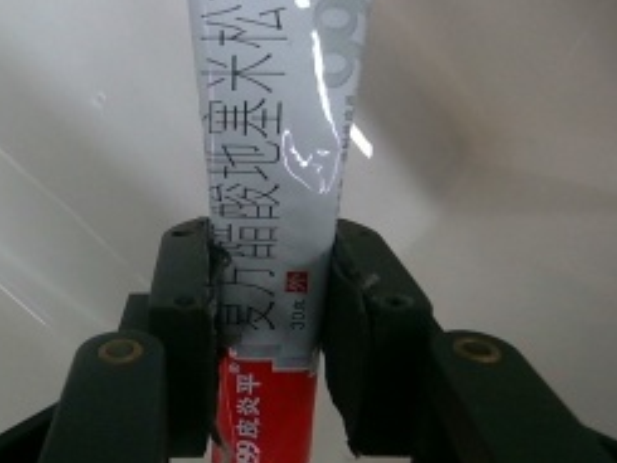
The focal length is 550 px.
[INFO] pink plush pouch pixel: Not found
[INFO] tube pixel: (275, 187)
